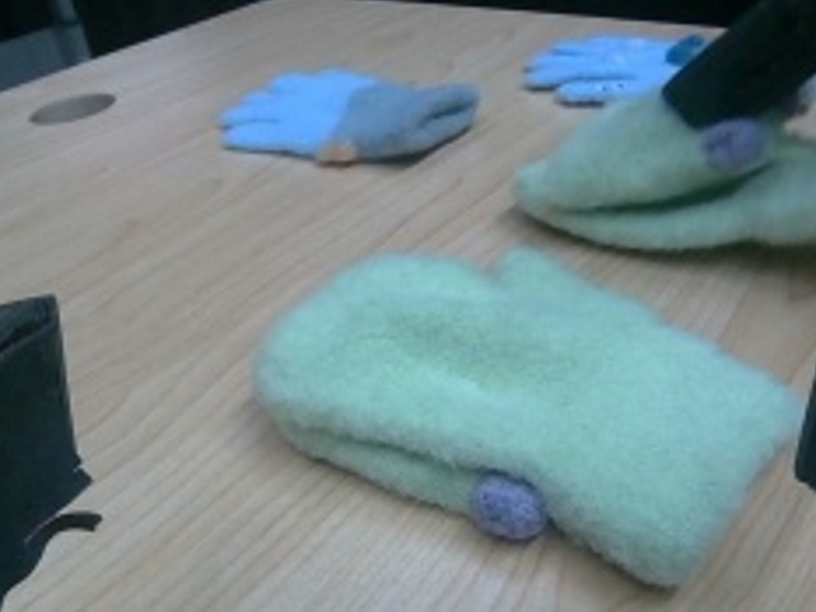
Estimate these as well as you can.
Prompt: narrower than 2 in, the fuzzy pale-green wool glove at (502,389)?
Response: No.

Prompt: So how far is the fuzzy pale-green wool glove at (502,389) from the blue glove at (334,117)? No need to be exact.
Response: 8 in.

